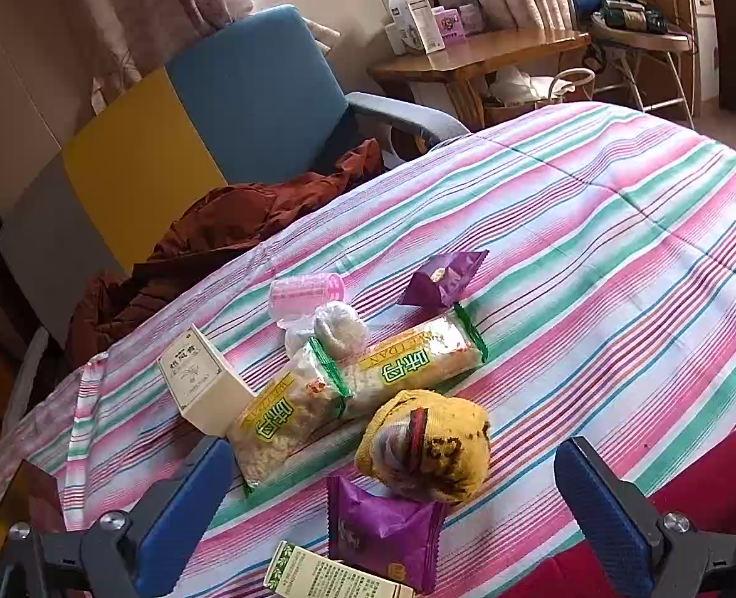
The depth at the purple packet at pixel x=385, y=533 is 16 centimetres.
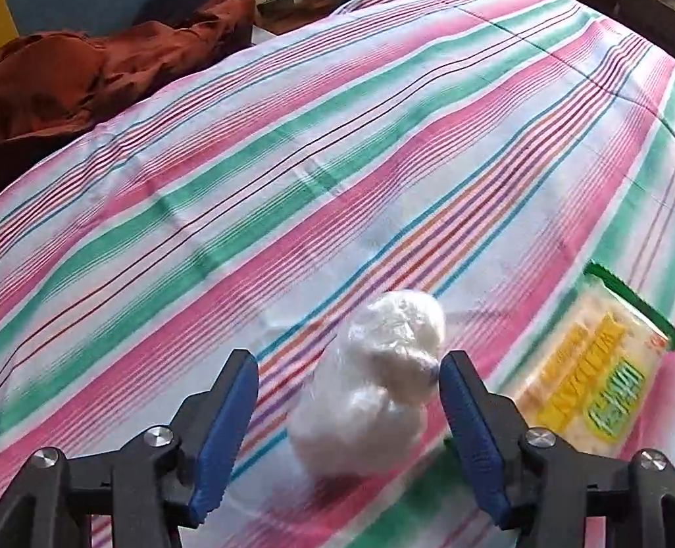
The depth at the striped bedcover at pixel x=356, y=133 is 22 centimetres.
